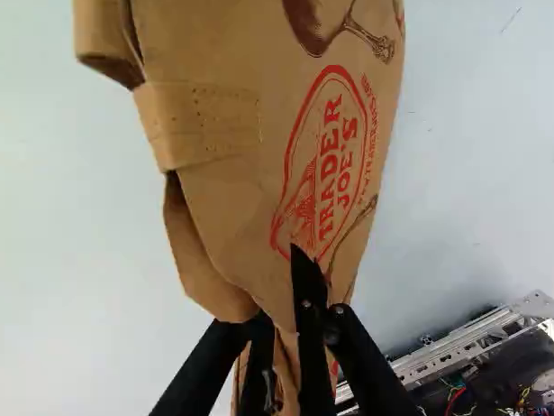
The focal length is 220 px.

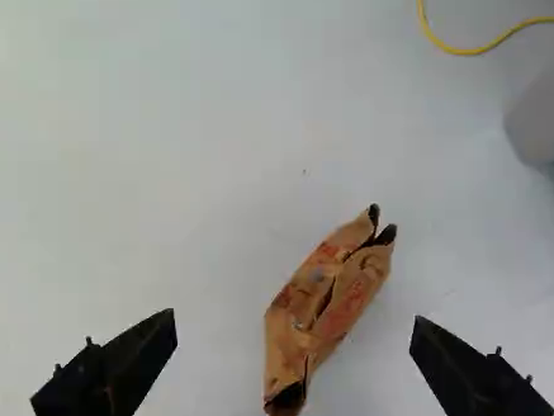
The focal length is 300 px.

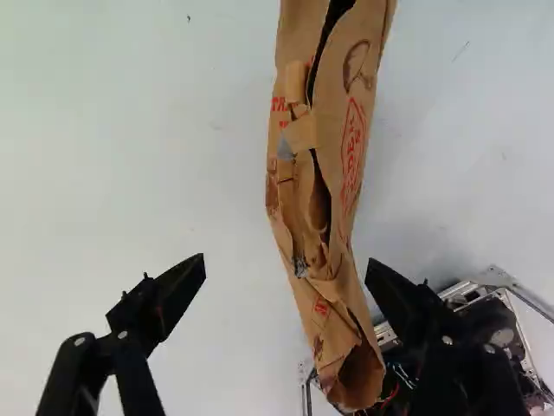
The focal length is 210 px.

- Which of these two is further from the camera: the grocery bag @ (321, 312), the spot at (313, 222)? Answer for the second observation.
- the spot at (313, 222)
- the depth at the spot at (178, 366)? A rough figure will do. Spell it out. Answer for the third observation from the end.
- five hundred thirty-five millimetres
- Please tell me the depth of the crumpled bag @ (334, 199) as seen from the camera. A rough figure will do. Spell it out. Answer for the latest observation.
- one hundred fifty-six millimetres
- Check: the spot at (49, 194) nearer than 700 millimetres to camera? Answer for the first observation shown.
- yep
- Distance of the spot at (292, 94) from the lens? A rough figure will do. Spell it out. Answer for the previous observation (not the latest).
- nine hundred six millimetres
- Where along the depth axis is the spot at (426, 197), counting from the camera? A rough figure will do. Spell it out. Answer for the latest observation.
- four hundred sixty-three millimetres
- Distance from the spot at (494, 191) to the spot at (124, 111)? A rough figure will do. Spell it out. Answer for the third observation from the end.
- six hundred thirty-four millimetres
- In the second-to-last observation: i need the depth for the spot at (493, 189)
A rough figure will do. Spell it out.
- eight hundred four millimetres
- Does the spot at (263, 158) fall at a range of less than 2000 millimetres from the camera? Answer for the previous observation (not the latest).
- yep
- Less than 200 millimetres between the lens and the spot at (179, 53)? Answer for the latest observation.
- nope
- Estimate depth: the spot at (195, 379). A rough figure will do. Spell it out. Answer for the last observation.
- six hundred ninety-five millimetres
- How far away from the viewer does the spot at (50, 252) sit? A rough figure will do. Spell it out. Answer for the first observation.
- four hundred forty-four millimetres
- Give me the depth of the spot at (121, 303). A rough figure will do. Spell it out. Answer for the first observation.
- four hundred seventy-eight millimetres
